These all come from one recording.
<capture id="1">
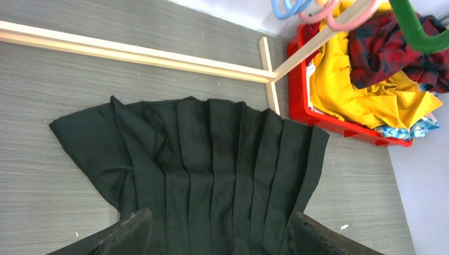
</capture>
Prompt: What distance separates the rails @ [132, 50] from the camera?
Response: 41.9 cm

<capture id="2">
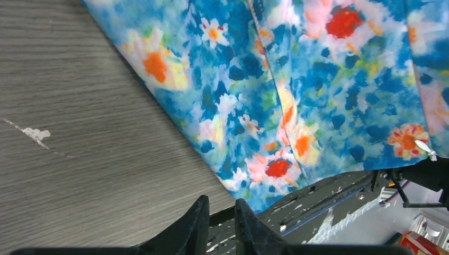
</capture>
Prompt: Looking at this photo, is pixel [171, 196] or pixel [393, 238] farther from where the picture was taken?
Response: Pixel [393, 238]

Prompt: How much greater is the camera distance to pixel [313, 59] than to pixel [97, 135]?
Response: 4.8 cm

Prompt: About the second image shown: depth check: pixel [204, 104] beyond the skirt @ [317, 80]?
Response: No

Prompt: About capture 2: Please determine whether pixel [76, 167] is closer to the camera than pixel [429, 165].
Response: Yes

